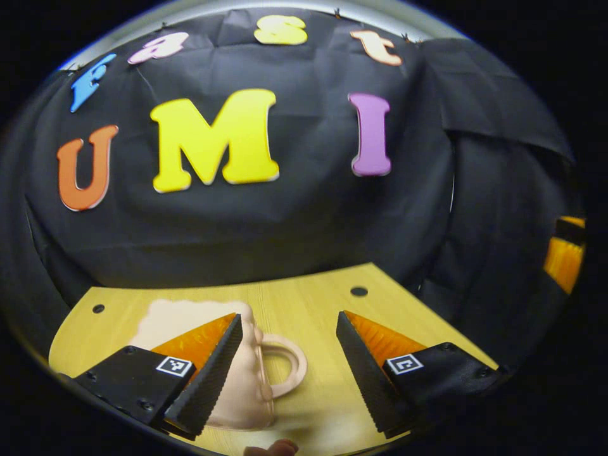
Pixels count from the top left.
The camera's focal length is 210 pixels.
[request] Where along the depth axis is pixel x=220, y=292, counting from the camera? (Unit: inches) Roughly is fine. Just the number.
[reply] 21
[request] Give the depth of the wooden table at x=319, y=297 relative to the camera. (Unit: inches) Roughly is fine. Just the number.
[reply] 20
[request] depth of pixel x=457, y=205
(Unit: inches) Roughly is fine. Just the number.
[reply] 23
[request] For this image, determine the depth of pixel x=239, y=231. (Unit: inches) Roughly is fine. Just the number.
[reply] 20
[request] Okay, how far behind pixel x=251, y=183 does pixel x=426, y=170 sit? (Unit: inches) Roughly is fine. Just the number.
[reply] 5
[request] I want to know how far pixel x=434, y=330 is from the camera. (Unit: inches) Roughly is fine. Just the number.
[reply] 14
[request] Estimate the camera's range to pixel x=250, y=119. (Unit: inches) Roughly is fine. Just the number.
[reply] 17
